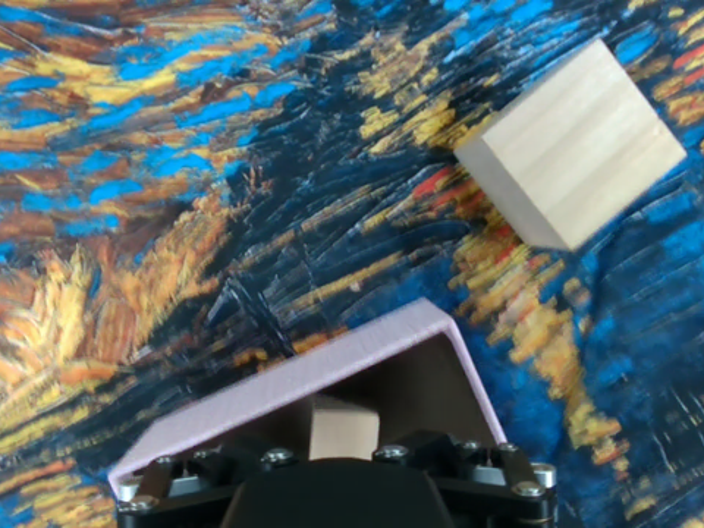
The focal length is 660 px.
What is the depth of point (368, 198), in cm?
32.0
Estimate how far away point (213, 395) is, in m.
0.32
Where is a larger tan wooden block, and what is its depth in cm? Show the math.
Pixel: (577, 147)
Endpoints: (501, 211), (641, 95)
Span in pixels = √((641 - 501)² + (211 - 95)²) = 182 px
Physical span ≈ 7.4 cm
Depth = focal length · physical span / span in pixels = 660 · 7.4 / 182 = 26.8 cm
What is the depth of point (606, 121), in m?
0.27
